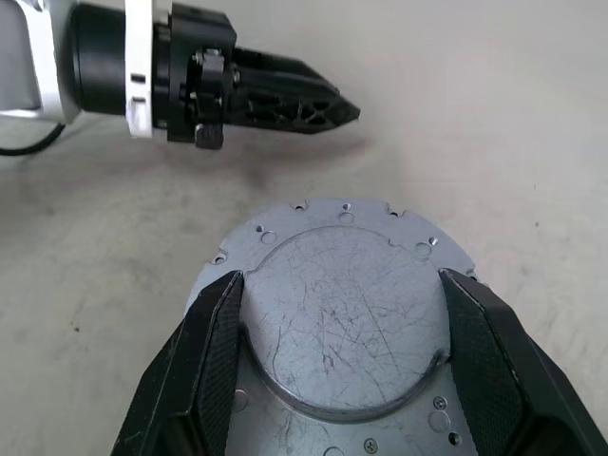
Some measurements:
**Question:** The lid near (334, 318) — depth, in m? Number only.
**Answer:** 0.099

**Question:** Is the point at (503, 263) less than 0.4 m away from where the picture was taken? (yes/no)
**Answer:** yes

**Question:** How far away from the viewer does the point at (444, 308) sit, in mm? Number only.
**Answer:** 100

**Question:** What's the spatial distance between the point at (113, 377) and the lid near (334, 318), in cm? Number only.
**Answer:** 10.1

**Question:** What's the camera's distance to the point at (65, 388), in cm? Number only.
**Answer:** 14.3

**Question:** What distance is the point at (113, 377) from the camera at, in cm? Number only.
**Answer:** 14.5

